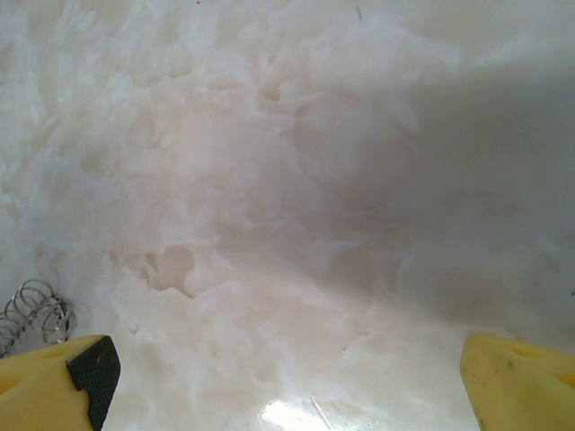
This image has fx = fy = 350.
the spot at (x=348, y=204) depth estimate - 14.8 cm
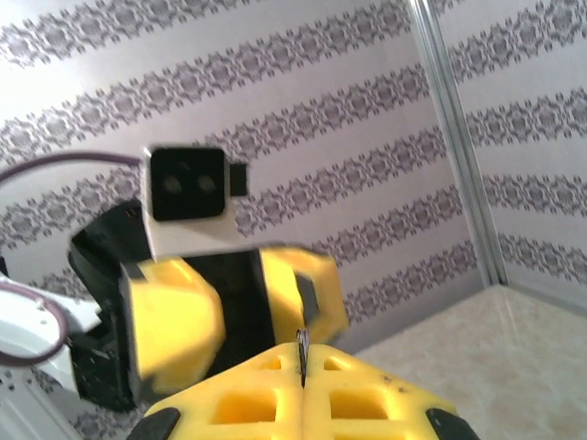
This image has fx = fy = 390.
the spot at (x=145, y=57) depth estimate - 69.1 cm
